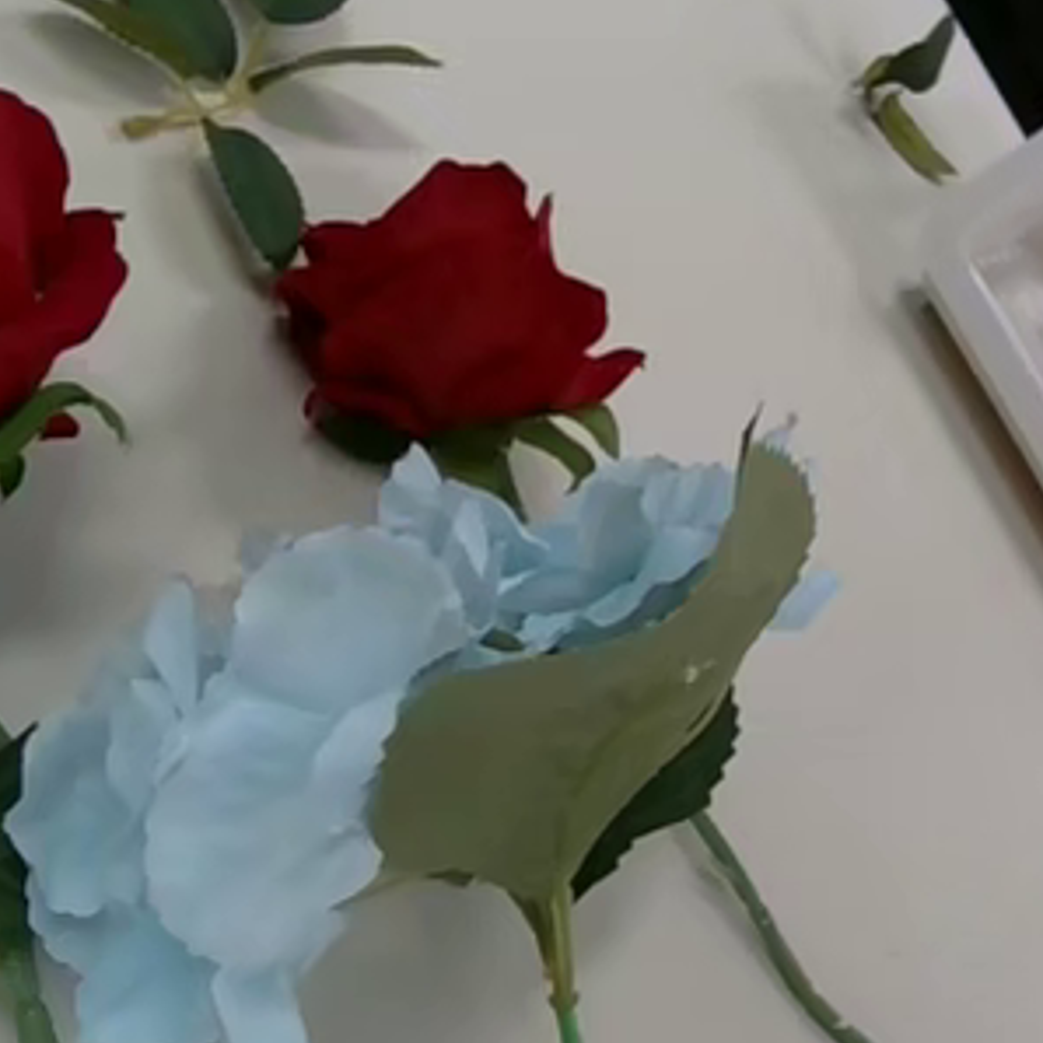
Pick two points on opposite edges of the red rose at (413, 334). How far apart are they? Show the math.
Physical size ≈ 6.4 cm
Edge pixels: (316, 382), (555, 265)
Size in pixels = √((555 − 316)² + (382 − 265)²) = 266 px
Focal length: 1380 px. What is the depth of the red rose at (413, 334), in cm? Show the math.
Depth = focal length × physical size ÷ size in pixels = 1380 × 6.4 ÷ 266 = 33.2 cm
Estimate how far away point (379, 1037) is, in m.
0.283
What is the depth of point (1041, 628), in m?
0.642
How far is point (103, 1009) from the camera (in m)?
0.211
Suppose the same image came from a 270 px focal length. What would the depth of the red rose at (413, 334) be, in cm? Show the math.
Depth = focal length × physical size ÷ size in pixels = 270 × 6.4 ÷ 266 = 6.5 cm
